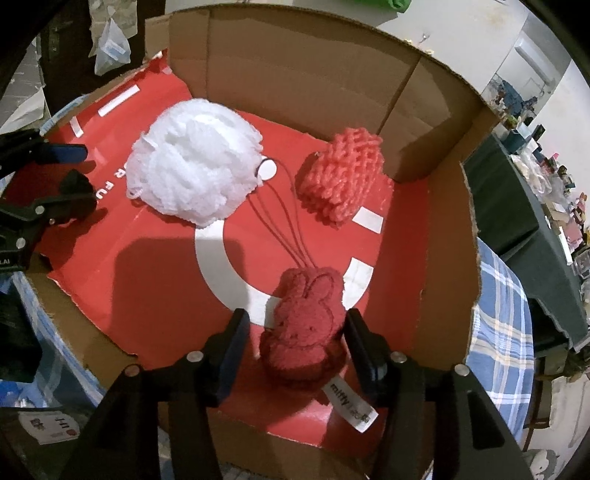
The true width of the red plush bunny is 36 mm.
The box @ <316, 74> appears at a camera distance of 160 mm.
